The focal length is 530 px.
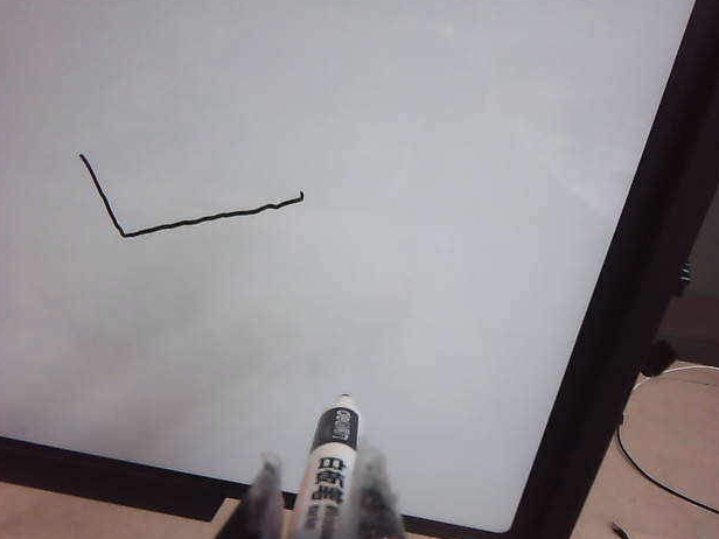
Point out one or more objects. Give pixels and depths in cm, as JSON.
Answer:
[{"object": "pen", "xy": [335, 459], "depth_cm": 10.2}, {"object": "whiteboard", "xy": [397, 168], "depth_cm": 29.3}]

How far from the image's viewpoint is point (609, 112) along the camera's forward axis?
270mm

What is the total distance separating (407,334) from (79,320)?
0.218 metres

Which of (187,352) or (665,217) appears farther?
(187,352)

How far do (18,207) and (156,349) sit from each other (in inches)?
4.79

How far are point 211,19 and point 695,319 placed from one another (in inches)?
88.11

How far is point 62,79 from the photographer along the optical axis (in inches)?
11.72

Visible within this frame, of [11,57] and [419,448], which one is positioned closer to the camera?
[11,57]

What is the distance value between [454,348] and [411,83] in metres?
0.161

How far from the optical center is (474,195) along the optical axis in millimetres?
294

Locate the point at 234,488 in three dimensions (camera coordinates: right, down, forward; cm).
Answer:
(-9.3, 16.2, 39.5)

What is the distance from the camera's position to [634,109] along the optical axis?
0.879ft

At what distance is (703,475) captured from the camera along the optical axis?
148.0 cm

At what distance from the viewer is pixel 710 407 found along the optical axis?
1.815 m

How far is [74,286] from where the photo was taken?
34.8 centimetres

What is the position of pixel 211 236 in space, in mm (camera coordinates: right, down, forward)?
(-89, -20, 323)

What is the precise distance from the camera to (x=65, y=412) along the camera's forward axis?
0.389 meters

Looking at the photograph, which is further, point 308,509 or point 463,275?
point 463,275
